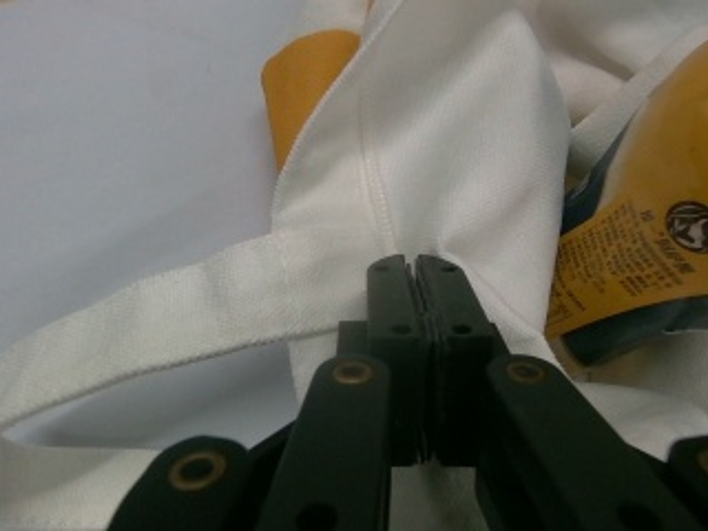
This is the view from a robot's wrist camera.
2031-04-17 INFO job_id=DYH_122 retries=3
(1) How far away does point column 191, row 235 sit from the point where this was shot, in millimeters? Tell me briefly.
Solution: Estimated at 188 millimetres.
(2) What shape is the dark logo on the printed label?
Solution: Round
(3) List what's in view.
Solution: White cloth bag with strap, yellow printed container, black gripper, pale surface
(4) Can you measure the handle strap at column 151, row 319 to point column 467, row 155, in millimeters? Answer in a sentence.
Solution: I get 76 millimetres.
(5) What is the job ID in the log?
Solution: DYH_122
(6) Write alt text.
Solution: A black gripper reaches over a crumpled white fabric bag with a yellow container lying on the right.
